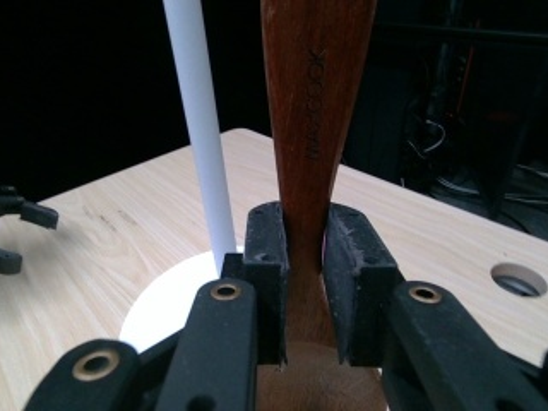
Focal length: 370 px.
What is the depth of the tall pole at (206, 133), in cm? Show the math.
Actual size ~ 1.9 cm
Opposite edges: (189, 137), (217, 132)
Apparent size = sqrt((217 - 189)**2 + (137 - 132)**2) = 28 px
Depth = focal length * actual size / apparent size = 370 * 1.9 / 28 = 25.1 cm
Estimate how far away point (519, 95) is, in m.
1.171
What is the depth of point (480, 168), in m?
1.524
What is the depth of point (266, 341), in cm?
7.5
